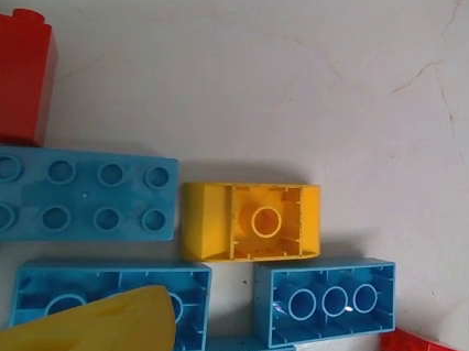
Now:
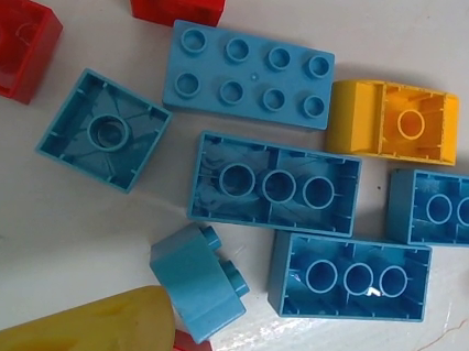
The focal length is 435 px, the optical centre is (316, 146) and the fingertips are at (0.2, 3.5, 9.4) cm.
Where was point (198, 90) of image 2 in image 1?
[13, 222]
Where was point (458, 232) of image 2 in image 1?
[326, 322]
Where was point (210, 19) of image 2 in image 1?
[25, 141]
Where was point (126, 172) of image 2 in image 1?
out of view
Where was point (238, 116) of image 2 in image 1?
[65, 241]
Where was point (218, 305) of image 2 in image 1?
out of view
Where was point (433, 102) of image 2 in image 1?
[289, 196]
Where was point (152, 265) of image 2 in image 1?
out of view
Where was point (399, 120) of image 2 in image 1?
[252, 219]
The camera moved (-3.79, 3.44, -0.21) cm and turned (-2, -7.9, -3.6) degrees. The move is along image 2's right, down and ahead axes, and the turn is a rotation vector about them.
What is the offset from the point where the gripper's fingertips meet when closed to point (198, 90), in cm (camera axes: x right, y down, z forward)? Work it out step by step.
Same point in image 1: (13, 222)
Lens distortion: small
Without the rotation = (13, 222) rotated by (2, 7.9, 3.6) degrees = (93, 185)
Shift in x = 93 − 198 = -105 px
Pixels from centre = 93 − 316 = -223 px
Depth = (focal length × move right − pixels from centre × move ahead) / shift = (435 × (-3.79) − (-223) × (-0.21)) / (-105) = (-1648.65 − 46.83) / (-105) = -1695.48 / (-105) = 16.1 cm
Right of the camera = (x − centre x) × depth / focal length = (198 − 316) × 16.1 / 435 = -4.4 cm
Down from the camera = (y − centre y) × depth / focal length = (90 − 146) × 16.1 / 435 = -2.1 cm
From the fingertips = (right, down, depth) − fingertips = (-4.4, -2.1, 16.1) − (0.2, 3.5, 9.4) = (-4.6, -5.6, 6.7) cm
If I closed now, would that point be between the fingertips? no
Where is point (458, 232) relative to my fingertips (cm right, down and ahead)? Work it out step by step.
Same point in image 1: (326, 322)
Lens distortion: small
Without the rotation = (326, 322) rotated by (2, 7.9, 3.6) degrees = (375, 309)
Shift in x = 375 − 458 = -83 px
Pixels from centre = 375 − 316 = 59 px
Depth = (focal length × move right − pixels from centre × move ahead) / shift = (435 × (-3.79) − 59 × (-0.21)) / (-83) = (-1648.65 − (-12.39)) / (-83) = -1636.26 / (-83) = 19.7 cm
Right of the camera = (x − centre x) × depth / focal length = (458 − 316) × 19.7 / 435 = 6.4 cm
Down from the camera = (y − centre y) × depth / focal length = (232 − 146) × 19.7 / 435 = 3.9 cm
From the fingertips = (right, down, depth) − fingertips = (6.4, 3.9, 19.7) − (0.2, 3.5, 9.4) = (6.2, 0.4, 10.3) cm
If I closed now, would that point be between the fingertips? no
